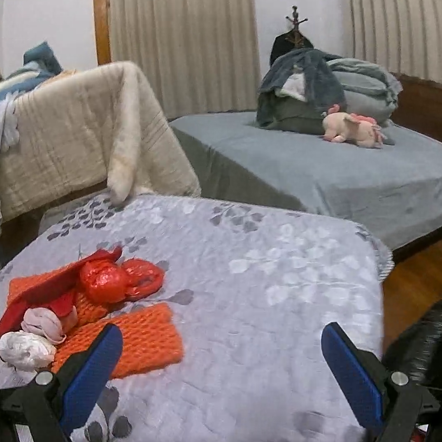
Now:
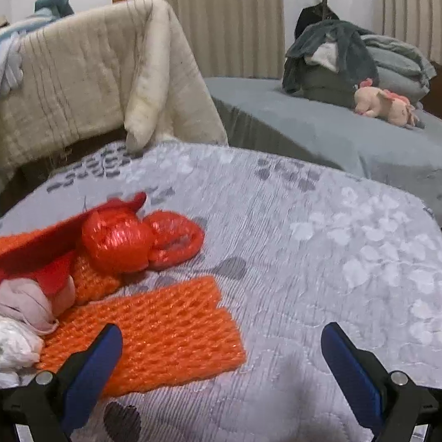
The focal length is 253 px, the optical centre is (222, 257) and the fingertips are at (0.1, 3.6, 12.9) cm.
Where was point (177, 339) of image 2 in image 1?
[140, 342]
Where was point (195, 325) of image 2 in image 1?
[152, 333]
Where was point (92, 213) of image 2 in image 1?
[86, 263]
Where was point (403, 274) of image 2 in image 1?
[319, 292]
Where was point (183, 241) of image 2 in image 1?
[149, 280]
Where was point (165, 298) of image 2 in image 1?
[135, 318]
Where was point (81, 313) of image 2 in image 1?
[81, 330]
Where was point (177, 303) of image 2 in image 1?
[142, 321]
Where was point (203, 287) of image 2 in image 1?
[159, 310]
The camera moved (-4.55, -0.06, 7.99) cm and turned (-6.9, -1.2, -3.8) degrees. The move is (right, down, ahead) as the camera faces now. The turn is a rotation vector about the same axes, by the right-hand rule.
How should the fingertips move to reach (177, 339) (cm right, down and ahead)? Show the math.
Match in image 1: (140, 342)
Lens distortion: too large to triangulate
Depth by eye ≈ 13.2 cm
Right of the camera ≈ -2.5 cm
Down from the camera ≈ 4.5 cm
From the fingertips = (right, down, depth) − fingertips = (-2.5, 4.5, 13.2) − (0.1, 3.6, 12.9) = (-2.6, 0.9, 0.3) cm
Would the fingertips close on that exact spot? maybe
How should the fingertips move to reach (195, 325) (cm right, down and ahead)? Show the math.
Match in image 1: (152, 333)
Lens distortion: too large to triangulate
Depth by eye ≈ 13.8 cm
Right of the camera = (x − centre x) × depth ÷ focal length = (195 − 222) × 13.8 ÷ 253 = -1.5 cm
Down from the camera = (y − centre y) × depth ÷ focal length = (325 − 257) × 13.8 ÷ 253 = 3.7 cm
From the fingertips = (right, down, depth) − fingertips = (-1.5, 3.7, 13.8) − (0.1, 3.6, 12.9) = (-1.6, 0.1, 0.9) cm
Would the fingertips close on that exact spot? maybe
